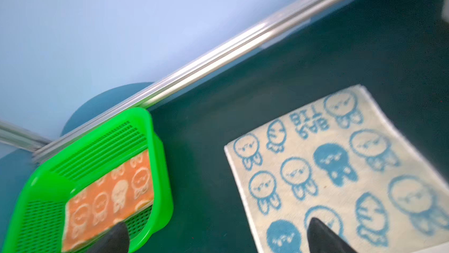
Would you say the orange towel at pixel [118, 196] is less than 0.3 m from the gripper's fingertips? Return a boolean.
False

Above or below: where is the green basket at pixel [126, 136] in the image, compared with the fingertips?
Above

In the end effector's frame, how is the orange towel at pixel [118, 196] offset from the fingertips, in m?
0.213 m left, then 0.238 m down, then 0.220 m forward

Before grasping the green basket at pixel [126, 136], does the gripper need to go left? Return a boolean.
True

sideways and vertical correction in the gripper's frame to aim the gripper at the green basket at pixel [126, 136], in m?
0.207 m left, then 0.140 m down

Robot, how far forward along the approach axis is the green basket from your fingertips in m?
Around 0.294 m

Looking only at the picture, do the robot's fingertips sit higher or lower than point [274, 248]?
Higher

